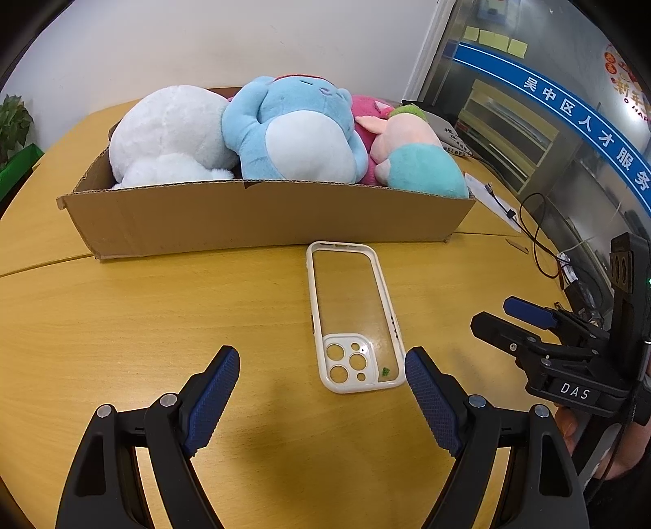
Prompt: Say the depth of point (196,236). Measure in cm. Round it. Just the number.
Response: 20

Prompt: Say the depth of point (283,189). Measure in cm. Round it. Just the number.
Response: 18

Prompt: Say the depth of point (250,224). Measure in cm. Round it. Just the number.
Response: 21

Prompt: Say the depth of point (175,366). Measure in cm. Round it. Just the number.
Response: 16

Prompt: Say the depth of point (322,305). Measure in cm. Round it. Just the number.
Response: 22

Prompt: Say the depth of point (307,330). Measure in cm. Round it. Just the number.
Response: 20

